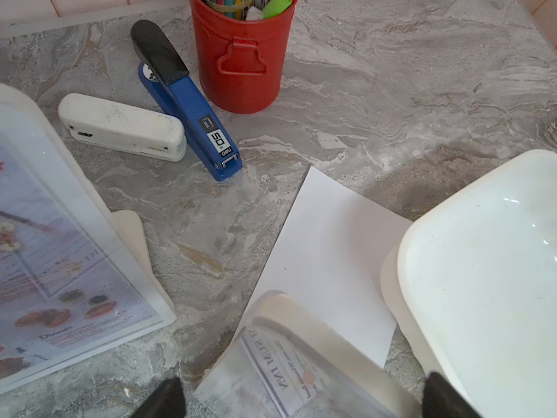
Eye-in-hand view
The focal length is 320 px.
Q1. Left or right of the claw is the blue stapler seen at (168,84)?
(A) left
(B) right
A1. A

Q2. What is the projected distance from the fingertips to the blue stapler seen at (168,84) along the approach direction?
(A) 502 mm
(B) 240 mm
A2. B

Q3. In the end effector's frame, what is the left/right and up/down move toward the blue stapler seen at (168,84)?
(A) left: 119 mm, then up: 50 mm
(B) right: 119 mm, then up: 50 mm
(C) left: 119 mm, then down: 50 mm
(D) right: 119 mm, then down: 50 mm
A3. A

